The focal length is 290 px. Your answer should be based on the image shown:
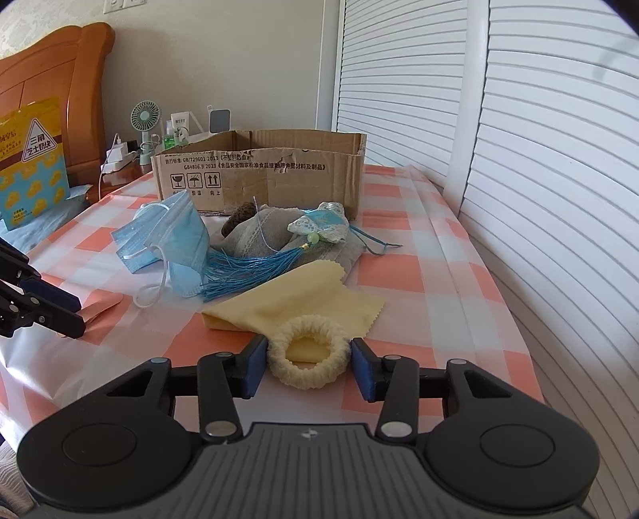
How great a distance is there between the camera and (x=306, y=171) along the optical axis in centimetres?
29.7

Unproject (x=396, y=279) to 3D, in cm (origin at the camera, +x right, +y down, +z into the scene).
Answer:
(7.3, 0.4, 24.2)

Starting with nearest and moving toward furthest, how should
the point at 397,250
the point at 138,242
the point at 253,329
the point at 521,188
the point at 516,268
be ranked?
the point at 253,329 → the point at 138,242 → the point at 397,250 → the point at 521,188 → the point at 516,268

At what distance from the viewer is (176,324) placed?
0.631ft

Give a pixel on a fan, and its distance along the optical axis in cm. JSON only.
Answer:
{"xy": [144, 119], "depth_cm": 74.6}

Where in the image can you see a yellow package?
(32, 159)

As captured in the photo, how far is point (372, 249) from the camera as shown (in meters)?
0.282

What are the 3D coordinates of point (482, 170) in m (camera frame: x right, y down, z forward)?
(0.258, -0.155, 0.370)

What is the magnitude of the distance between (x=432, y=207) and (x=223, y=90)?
3.054 feet

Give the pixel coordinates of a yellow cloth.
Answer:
(303, 305)

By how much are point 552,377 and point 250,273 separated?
0.385m

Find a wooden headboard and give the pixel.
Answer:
(48, 79)

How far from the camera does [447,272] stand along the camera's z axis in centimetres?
25.1

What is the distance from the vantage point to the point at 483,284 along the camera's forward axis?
0.237 metres

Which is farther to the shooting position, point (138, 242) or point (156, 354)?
point (138, 242)

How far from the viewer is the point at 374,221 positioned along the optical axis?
1.104 ft

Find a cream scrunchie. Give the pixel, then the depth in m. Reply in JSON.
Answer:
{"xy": [307, 351], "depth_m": 0.154}

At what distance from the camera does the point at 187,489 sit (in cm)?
3.8

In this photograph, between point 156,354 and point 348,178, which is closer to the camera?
point 156,354

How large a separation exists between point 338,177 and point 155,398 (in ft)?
0.901

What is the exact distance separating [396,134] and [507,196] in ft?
1.316

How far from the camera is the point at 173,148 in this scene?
1.145 feet
